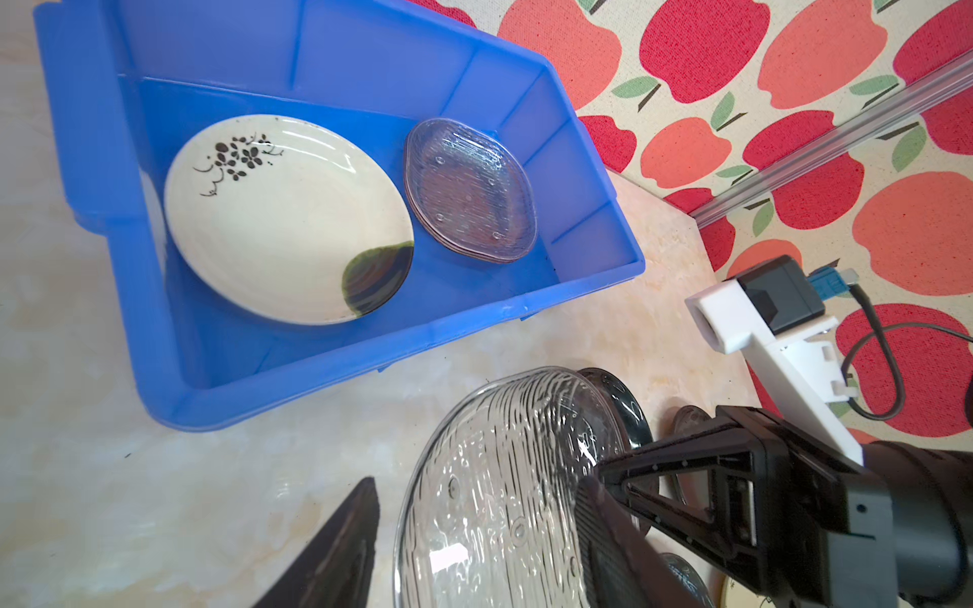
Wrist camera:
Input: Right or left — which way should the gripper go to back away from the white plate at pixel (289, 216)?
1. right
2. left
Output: 1
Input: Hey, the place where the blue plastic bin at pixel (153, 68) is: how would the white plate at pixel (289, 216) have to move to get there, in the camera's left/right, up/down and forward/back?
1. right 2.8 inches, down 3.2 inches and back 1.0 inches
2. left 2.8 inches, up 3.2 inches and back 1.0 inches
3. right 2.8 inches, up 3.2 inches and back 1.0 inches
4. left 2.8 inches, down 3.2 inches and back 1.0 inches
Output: 2
